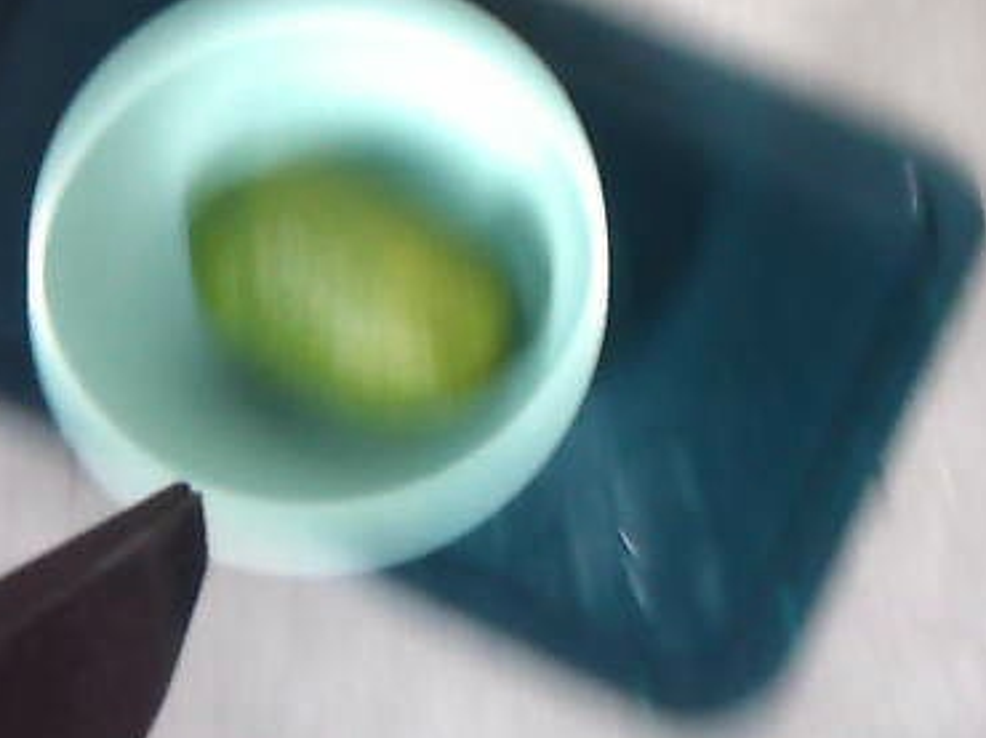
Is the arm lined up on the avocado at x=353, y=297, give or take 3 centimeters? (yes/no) no
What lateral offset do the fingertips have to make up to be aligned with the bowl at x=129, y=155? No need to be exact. Best guess: 11 centimeters left.
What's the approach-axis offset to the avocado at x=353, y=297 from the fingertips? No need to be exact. 13 centimeters in the pointing direction.
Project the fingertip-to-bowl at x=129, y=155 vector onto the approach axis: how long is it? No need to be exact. Approximately 14 centimeters.
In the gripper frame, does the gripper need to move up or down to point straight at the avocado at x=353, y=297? The gripper should go down.
